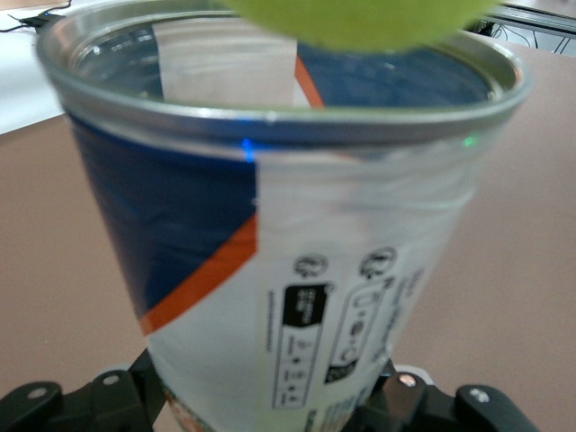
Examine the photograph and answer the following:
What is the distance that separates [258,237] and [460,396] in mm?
83

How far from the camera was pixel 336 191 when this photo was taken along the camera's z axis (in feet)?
0.20

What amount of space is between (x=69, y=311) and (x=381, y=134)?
0.26 m

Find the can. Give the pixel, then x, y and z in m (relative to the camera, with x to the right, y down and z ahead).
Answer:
(297, 270), at (0.001, 0.010, 0.066)

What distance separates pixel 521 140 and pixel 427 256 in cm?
42.2

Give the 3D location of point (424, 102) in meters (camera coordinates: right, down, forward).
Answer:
(0.050, -0.044, 0.130)

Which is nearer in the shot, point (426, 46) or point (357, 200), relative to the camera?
point (357, 200)

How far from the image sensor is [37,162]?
366mm

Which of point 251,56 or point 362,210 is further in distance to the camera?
point 251,56

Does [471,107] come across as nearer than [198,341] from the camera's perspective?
No

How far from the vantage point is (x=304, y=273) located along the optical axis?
6.7 cm

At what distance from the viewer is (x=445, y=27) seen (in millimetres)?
107

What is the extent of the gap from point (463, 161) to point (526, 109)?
61.4 cm

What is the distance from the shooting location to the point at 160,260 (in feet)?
0.23

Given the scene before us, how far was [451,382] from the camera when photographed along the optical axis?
23.3cm

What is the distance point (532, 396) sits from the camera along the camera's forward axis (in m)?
0.23

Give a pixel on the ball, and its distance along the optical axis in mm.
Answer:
(360, 22), 107 mm

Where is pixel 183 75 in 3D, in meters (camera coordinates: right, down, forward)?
(-0.039, -0.053, 0.126)

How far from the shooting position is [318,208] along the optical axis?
62mm
